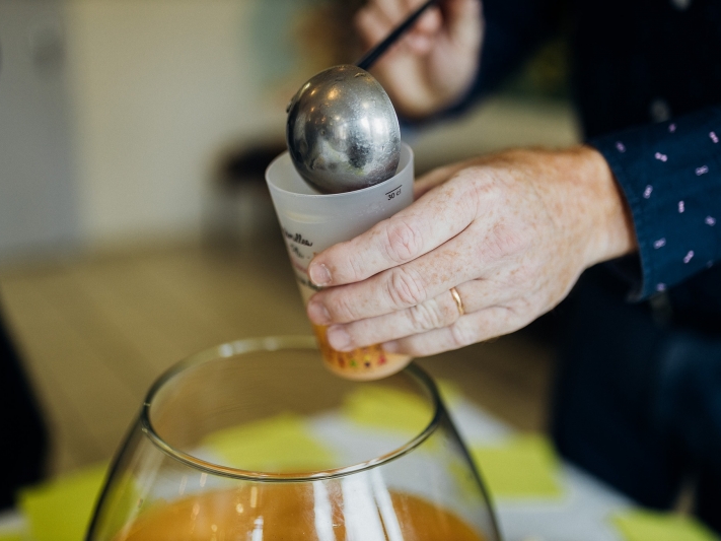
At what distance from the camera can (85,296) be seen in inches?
143

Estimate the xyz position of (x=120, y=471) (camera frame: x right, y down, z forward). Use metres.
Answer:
(-0.16, 0.14, 0.51)

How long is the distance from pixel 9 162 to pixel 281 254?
1481mm

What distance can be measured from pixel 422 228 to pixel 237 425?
0.32 meters

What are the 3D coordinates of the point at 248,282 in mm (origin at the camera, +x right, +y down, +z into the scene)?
(-573, 63, 3844)

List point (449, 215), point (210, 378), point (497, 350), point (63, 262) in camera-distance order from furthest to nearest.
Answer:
point (63, 262) → point (497, 350) → point (210, 378) → point (449, 215)

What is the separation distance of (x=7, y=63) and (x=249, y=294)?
5.41 ft

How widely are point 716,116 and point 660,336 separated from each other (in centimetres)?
45

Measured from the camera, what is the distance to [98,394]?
2.77 meters

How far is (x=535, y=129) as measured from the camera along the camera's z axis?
3.40m

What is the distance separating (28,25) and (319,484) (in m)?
3.88

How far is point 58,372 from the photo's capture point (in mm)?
2917

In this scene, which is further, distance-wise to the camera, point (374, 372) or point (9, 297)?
point (9, 297)

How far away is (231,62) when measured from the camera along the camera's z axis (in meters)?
4.40

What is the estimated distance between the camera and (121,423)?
101 inches

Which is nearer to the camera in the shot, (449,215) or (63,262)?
(449,215)

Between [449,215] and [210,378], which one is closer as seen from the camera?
[449,215]

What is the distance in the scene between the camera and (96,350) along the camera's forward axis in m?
3.12

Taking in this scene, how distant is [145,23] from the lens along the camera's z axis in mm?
4048

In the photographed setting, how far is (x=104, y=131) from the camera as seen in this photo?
13.4 ft

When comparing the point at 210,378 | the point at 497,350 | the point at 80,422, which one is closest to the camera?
the point at 210,378

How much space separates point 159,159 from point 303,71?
1.02 m

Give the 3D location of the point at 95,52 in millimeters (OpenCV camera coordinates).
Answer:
(-1394, -1149, 3950)
